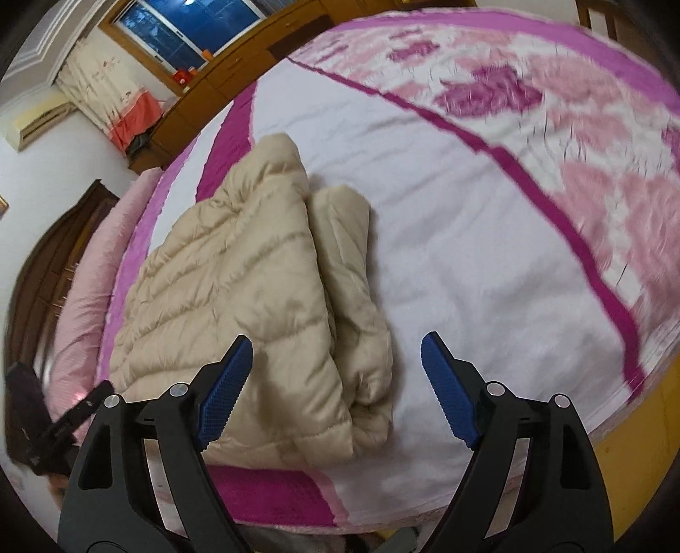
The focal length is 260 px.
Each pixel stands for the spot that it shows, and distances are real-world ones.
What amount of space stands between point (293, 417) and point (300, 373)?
22mm

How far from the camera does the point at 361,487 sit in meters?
0.117

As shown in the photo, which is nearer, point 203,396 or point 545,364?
point 203,396

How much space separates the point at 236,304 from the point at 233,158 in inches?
17.72

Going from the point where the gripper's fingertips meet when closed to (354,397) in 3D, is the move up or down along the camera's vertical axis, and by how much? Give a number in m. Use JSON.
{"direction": "down", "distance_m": 0.026}

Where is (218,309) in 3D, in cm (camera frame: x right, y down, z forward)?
(-7.6, 2.4, 15.2)

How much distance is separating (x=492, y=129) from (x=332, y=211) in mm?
155

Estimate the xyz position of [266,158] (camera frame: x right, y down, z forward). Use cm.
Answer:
(-5.8, -9.3, 19.4)

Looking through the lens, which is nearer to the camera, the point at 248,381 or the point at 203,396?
the point at 203,396

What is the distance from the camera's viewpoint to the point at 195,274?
19.2 cm

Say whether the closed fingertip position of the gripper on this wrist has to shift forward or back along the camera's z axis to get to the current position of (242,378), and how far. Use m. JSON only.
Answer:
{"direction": "back", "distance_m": 0.029}

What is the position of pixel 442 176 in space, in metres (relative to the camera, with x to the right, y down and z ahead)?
(0.079, -0.071, 0.174)

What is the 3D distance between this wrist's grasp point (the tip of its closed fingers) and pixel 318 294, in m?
0.027

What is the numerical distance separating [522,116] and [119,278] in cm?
129.8

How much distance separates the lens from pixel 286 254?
13.9 centimetres

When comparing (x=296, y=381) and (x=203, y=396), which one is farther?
(x=296, y=381)

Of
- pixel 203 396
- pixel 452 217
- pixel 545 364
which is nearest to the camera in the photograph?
pixel 203 396

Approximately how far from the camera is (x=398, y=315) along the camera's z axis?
0.152 metres

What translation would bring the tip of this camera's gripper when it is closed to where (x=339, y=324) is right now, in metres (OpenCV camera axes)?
(0.000, -0.008, 0.008)

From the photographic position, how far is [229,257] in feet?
0.544

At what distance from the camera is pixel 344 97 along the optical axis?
33.0cm

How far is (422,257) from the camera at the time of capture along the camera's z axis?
0.520 ft

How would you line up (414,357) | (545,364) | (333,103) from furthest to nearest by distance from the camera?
(333,103), (414,357), (545,364)

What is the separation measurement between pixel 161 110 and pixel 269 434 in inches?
103.93

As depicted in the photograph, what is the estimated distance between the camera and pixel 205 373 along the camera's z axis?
3.26 inches

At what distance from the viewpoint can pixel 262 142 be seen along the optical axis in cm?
21.4

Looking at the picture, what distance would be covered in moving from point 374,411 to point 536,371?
0.087m
